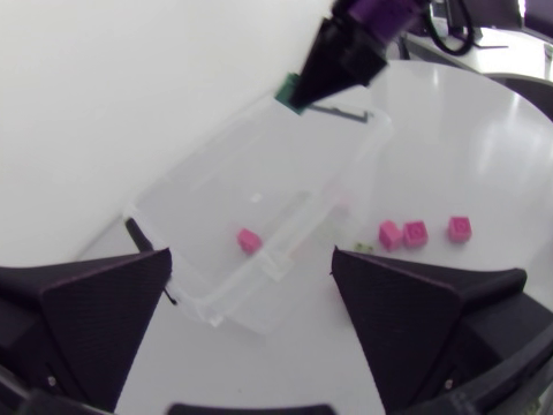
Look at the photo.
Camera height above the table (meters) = 0.33
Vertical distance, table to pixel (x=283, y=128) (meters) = 0.13
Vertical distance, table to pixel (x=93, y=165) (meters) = 0.14
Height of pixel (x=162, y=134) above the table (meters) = 0.10
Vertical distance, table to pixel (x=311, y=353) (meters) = 0.00
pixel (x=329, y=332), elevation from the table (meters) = 0.00
